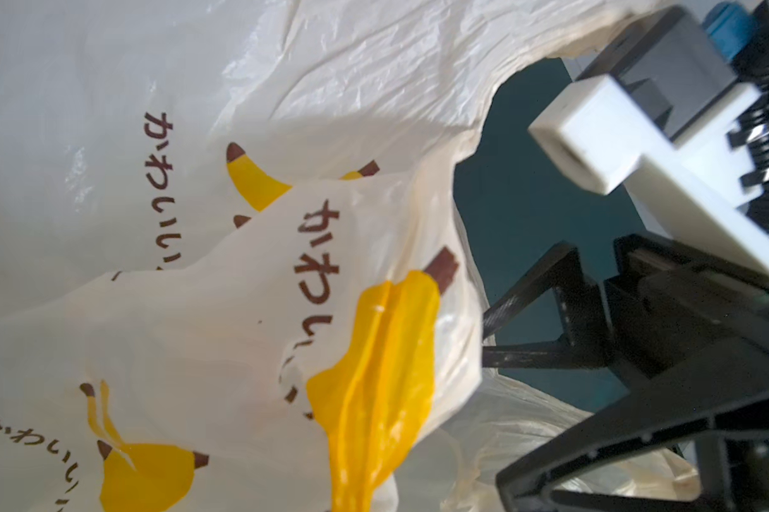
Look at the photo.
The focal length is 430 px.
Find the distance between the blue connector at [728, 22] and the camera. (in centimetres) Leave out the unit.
13
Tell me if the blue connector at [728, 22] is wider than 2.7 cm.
no
